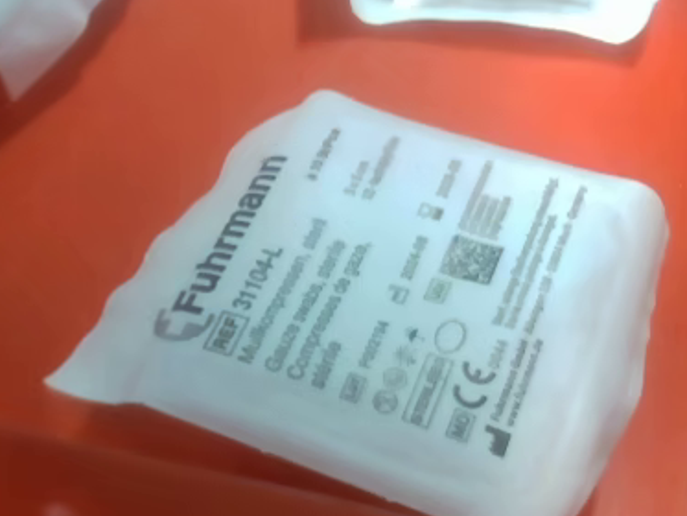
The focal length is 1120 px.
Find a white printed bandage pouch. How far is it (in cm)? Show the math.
Location: (396, 304)
Opposite edges: (173, 226), (642, 386)
Span in pixels = sqrt((642 - 173)^2 + (386 - 226)^2) = 496 px
Real span: about 8.2 cm
Distance from the camera = focal length * real span / span in pixels = 1120 * 8.2 / 496 = 18.5 cm
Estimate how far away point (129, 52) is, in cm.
24.3
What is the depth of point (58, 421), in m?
0.20
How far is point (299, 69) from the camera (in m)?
0.24
